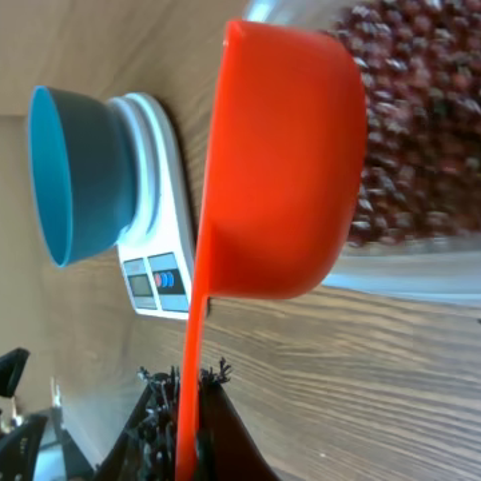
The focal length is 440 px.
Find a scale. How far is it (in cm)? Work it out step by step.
Position in the image: (155, 247)
Edges: (145, 93), (160, 316)
Size in the image = sqrt((160 - 145)^2 + (316 - 93)^2) = 224 px
Real size ≈ 21.2 cm
Distance from the camera = focal length * real size / size in the image = 440 * 21.2 / 224 = 41.6 cm
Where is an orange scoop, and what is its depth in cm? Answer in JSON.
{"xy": [286, 144], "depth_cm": 9.0}
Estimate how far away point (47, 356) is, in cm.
115.5
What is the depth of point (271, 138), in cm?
9.0
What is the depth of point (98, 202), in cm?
35.0
